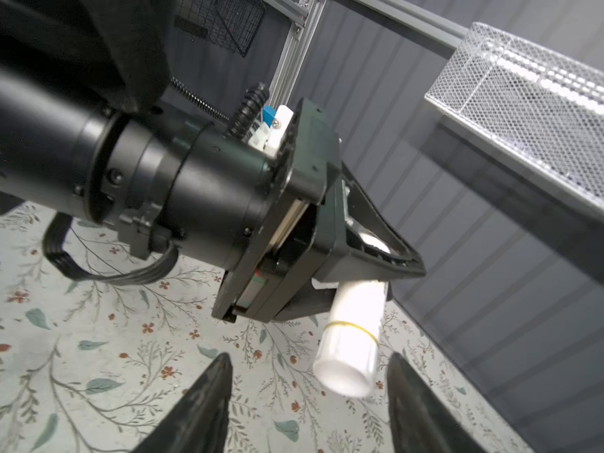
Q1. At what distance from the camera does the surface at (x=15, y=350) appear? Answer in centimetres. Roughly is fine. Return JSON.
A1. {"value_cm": 26}

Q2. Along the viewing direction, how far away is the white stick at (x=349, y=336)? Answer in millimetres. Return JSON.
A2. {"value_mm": 104}

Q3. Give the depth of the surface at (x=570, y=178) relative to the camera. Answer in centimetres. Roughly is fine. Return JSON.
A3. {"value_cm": 30}

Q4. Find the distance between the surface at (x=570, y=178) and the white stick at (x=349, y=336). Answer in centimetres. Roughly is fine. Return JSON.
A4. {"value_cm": 38}

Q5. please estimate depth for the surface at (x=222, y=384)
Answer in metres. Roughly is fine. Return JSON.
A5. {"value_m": 0.08}

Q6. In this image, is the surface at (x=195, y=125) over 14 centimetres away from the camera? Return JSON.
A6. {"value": false}

